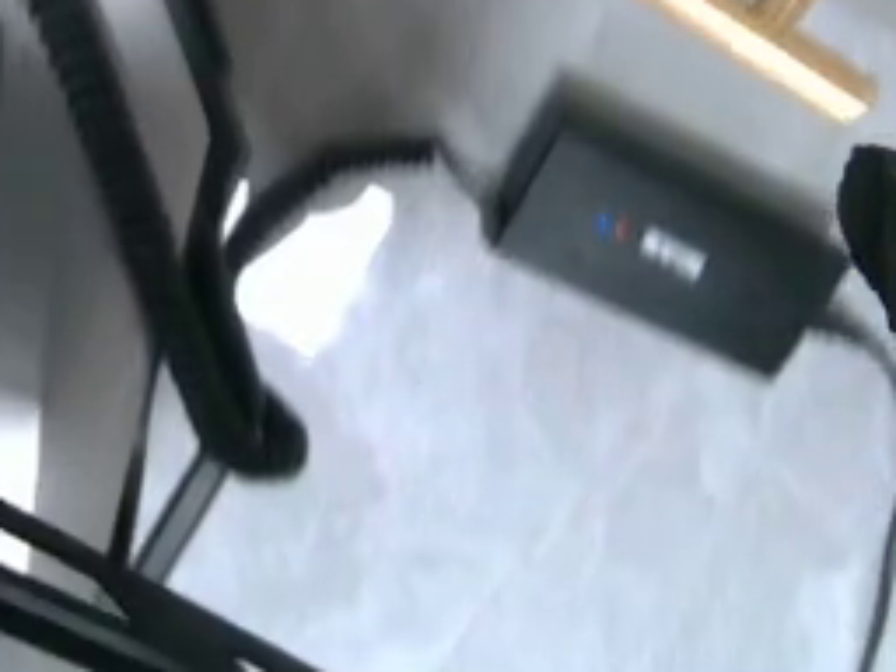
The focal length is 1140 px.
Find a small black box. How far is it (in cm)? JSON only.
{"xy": [631, 211], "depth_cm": 69.3}
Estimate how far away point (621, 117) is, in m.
0.683
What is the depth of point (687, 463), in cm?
79.4
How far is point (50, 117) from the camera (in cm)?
44.9
